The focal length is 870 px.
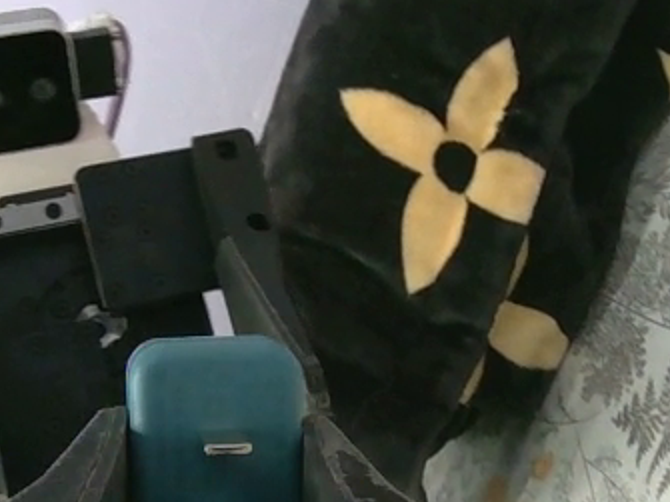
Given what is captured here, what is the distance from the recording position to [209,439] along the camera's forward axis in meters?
0.128

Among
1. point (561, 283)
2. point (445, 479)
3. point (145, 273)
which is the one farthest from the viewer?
point (445, 479)

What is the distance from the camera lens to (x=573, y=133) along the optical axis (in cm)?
53.3

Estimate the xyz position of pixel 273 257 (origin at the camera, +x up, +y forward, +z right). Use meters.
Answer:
(-0.002, 0.253, -0.019)

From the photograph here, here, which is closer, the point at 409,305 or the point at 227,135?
the point at 227,135

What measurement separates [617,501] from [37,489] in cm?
40.1

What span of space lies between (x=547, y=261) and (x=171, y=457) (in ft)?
1.378

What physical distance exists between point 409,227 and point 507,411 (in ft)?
0.437

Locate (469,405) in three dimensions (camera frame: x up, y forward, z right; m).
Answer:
(-0.092, 0.518, 0.078)

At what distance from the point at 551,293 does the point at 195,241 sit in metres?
0.295

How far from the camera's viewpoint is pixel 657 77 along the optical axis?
0.528 metres

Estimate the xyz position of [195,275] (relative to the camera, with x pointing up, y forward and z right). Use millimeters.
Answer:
(-8, 281, -46)

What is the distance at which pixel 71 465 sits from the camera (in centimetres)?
11.0

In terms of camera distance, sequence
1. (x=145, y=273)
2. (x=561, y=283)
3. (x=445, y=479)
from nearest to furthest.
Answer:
(x=145, y=273), (x=561, y=283), (x=445, y=479)

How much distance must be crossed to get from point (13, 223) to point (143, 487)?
17.5 cm

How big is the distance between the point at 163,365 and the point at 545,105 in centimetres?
40.2

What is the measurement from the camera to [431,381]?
0.494 meters

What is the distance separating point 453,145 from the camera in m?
0.510

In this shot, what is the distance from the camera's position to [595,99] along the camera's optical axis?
0.527m

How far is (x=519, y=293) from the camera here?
517 mm

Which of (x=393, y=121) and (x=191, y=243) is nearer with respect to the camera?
(x=191, y=243)

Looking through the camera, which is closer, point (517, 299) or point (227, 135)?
point (227, 135)

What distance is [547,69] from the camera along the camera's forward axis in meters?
0.499
